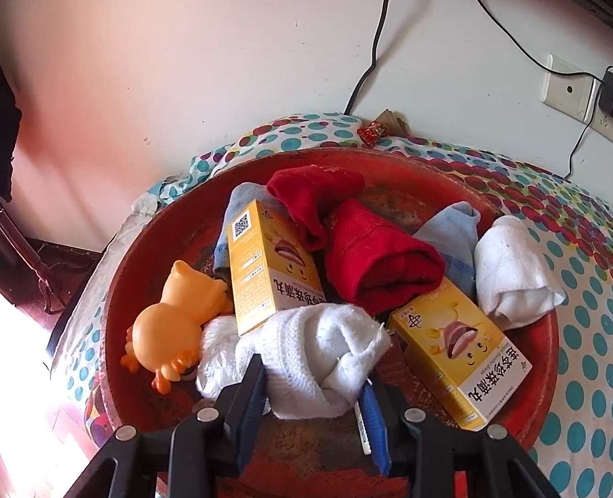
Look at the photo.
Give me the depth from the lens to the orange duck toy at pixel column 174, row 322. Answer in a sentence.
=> Looking through the camera, the orange duck toy at pixel column 174, row 322 is about 14.8 cm away.
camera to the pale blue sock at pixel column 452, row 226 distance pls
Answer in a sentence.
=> The distance from the camera to the pale blue sock at pixel column 452, row 226 comes out to 17.8 cm.
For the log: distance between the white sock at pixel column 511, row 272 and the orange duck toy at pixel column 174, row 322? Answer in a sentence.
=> The real-world distance between the white sock at pixel column 511, row 272 and the orange duck toy at pixel column 174, row 322 is approximately 19.8 cm.
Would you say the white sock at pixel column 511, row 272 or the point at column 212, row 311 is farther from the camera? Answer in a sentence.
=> Of the white sock at pixel column 511, row 272 and the point at column 212, row 311, the one sitting further away is the point at column 212, row 311.
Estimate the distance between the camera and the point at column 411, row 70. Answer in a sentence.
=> Along the camera's viewing axis, the point at column 411, row 70 is 31.9 cm out.
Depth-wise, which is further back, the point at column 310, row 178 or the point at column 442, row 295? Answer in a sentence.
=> Given the point at column 310, row 178 and the point at column 442, row 295, the farther one from the lens is the point at column 310, row 178.
